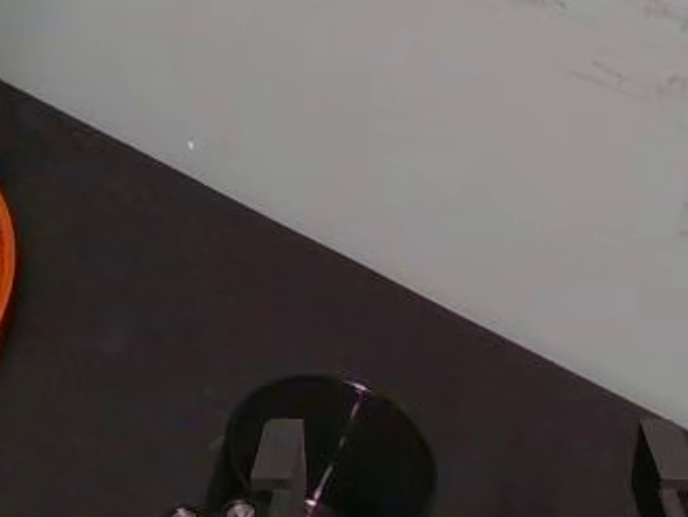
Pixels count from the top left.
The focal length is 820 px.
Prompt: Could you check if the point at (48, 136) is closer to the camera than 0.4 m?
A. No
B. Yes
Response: A

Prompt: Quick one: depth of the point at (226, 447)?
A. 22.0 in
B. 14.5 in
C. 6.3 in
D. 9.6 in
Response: D

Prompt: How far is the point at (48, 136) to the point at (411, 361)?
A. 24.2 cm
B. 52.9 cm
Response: A

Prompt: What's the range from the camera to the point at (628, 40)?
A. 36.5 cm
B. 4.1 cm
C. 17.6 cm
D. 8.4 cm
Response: A

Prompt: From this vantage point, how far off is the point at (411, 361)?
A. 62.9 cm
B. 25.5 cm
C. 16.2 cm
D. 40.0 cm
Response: D

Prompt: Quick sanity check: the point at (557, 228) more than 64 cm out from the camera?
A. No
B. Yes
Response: A

